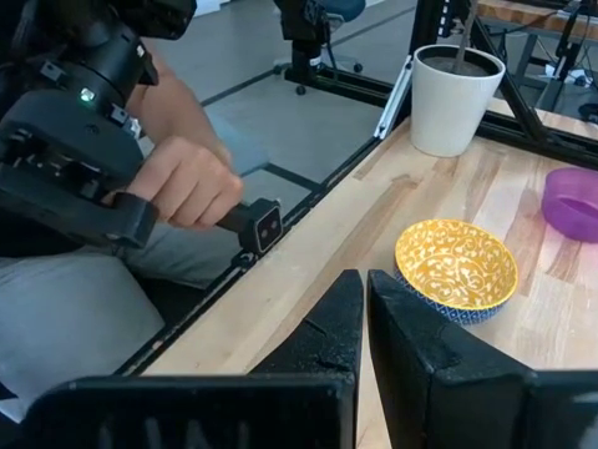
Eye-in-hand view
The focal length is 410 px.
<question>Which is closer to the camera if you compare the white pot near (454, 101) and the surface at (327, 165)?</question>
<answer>That's the white pot near (454, 101).</answer>
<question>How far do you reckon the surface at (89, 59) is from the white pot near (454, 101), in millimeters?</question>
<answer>465 mm or so.</answer>
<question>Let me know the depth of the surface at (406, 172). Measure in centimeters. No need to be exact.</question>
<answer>About 60 cm from the camera.</answer>
